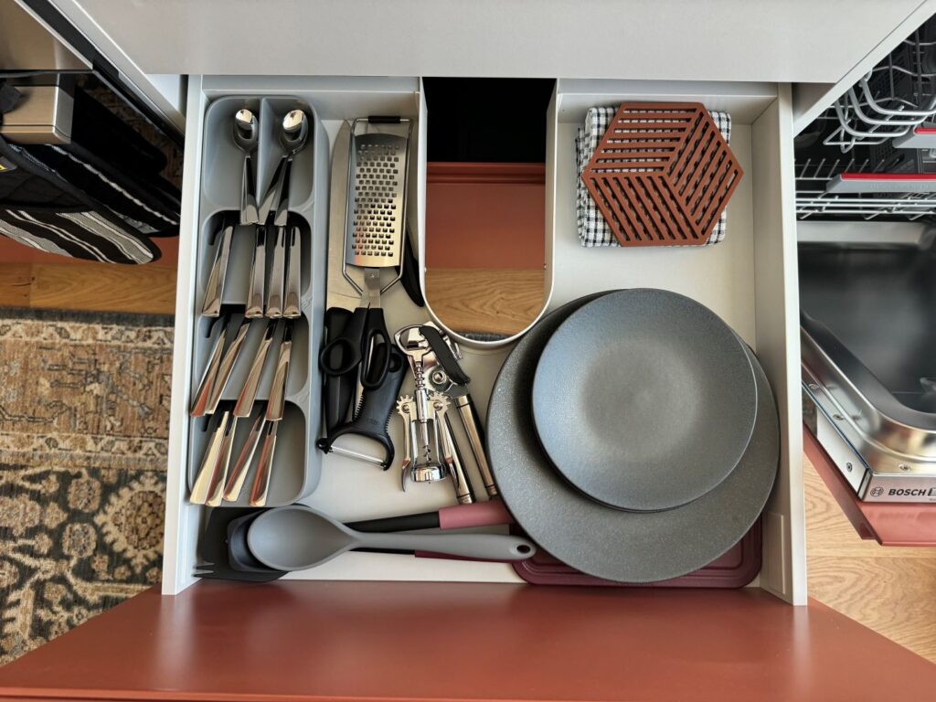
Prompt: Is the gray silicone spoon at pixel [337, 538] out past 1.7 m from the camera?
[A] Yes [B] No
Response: B

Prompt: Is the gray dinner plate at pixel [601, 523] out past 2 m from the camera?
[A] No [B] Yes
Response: A

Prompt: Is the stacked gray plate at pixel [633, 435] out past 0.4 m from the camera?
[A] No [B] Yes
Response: B

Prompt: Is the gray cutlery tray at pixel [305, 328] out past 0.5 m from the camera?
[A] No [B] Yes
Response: B

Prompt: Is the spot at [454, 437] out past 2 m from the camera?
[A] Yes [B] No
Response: B

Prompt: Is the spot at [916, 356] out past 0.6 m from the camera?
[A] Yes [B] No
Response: A

